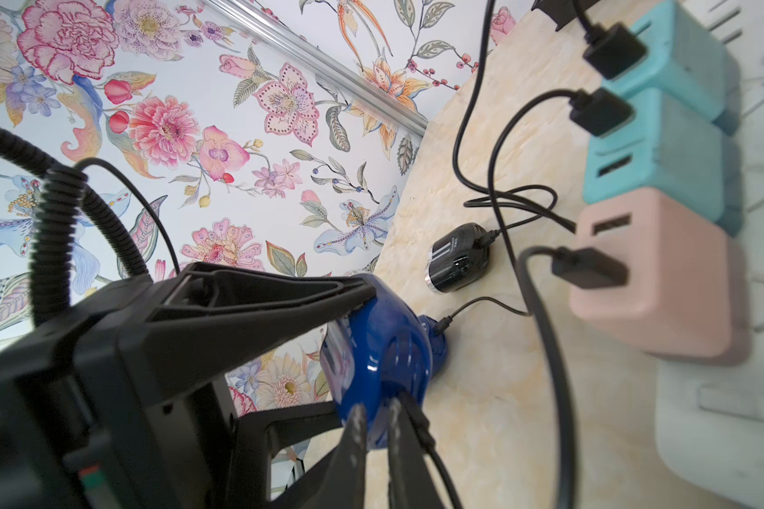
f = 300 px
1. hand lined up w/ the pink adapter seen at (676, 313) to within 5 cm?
no
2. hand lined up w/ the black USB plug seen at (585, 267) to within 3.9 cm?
no
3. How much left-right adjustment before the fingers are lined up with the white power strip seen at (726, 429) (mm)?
right: 104 mm
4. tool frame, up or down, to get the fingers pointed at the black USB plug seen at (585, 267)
up
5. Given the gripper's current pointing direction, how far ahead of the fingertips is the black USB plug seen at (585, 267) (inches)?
0.5 in
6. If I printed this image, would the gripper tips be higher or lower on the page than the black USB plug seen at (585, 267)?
lower
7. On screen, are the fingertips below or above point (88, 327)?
below
